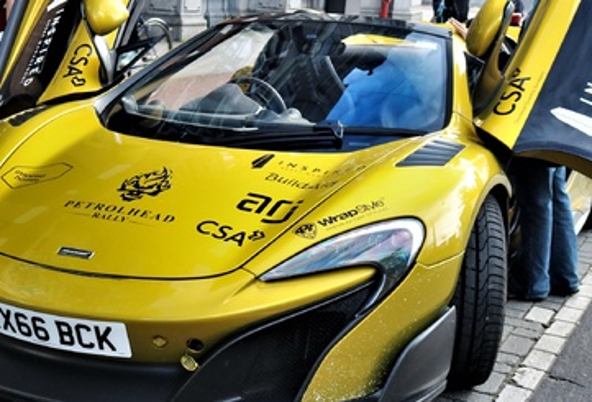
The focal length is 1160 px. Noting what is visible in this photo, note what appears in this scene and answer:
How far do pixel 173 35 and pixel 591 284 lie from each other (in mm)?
12311

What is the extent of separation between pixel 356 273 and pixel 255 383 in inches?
18.0

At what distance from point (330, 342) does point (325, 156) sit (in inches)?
36.6

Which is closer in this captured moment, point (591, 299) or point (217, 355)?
point (217, 355)

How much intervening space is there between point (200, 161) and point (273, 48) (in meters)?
1.09

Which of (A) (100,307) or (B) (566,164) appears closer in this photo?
(A) (100,307)

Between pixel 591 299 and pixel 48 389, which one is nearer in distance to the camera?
pixel 48 389

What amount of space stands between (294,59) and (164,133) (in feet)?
2.59

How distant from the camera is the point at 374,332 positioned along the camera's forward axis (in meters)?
3.61

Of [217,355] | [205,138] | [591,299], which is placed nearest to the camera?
[217,355]

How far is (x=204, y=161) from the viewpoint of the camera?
4.21 metres

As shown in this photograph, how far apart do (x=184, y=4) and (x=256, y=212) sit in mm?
14363

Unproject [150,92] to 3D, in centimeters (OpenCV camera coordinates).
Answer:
(-62, -46, 496)

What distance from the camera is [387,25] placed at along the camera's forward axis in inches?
207

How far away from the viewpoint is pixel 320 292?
352 centimetres

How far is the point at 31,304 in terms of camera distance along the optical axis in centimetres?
357

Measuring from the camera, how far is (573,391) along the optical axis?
452 centimetres

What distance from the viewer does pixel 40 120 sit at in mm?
4697

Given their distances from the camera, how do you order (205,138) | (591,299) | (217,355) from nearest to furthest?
(217,355) < (205,138) < (591,299)

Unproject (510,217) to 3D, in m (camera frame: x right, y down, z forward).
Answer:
(0.97, 0.07, 5.29)

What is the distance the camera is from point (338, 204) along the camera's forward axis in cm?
384

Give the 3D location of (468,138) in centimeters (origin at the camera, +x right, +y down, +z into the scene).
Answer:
(68, -25, 463)

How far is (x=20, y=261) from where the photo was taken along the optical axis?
3742 millimetres
